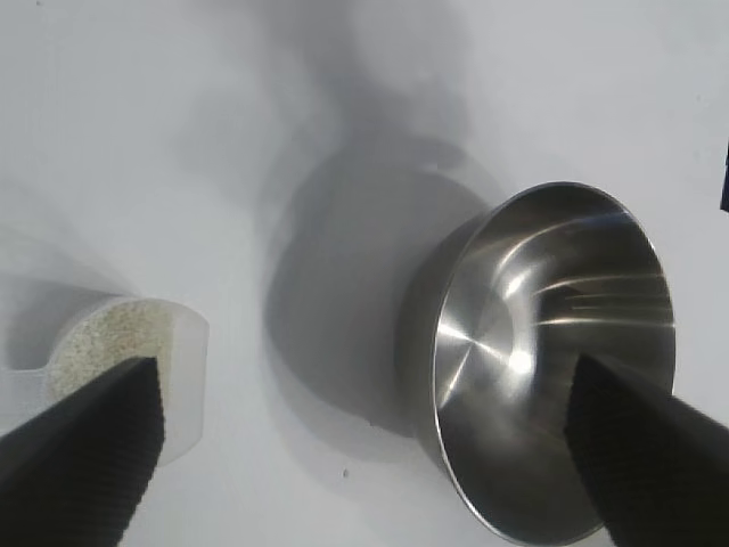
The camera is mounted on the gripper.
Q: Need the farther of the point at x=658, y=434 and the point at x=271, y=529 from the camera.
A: The point at x=271, y=529.
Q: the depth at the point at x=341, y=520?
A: 0.361 m.
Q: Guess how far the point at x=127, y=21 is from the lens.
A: 0.289 m.
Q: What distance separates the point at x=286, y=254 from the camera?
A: 0.339 m.
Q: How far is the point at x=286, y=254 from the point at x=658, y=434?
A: 0.266 m.
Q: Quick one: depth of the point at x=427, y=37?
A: 0.368 m.
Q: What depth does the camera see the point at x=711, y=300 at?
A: 0.508 m.
